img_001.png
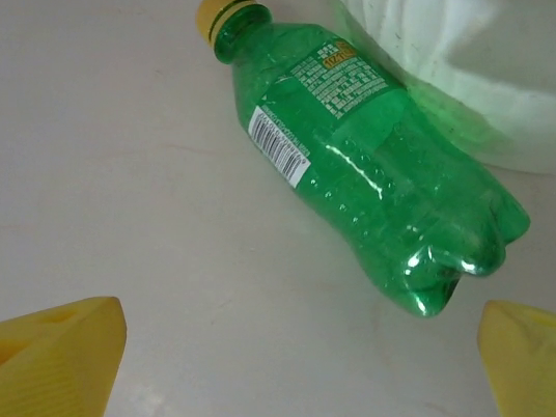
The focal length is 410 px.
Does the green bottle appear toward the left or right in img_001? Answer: right
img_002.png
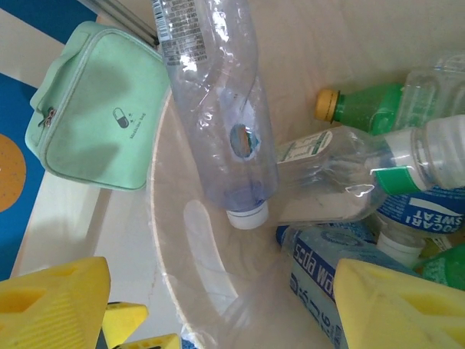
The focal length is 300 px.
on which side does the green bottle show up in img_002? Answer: right
